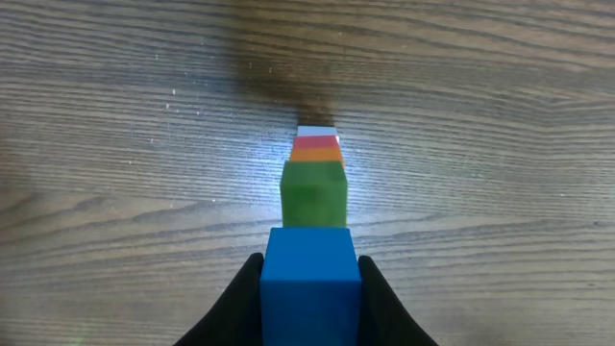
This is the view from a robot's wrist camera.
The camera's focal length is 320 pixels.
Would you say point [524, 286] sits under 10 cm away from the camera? No
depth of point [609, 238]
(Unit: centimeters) 25 cm
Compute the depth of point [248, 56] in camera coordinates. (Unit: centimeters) 20 cm
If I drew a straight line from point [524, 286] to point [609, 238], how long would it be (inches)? 3 in
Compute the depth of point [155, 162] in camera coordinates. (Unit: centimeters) 22 cm
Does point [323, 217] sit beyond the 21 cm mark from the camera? No
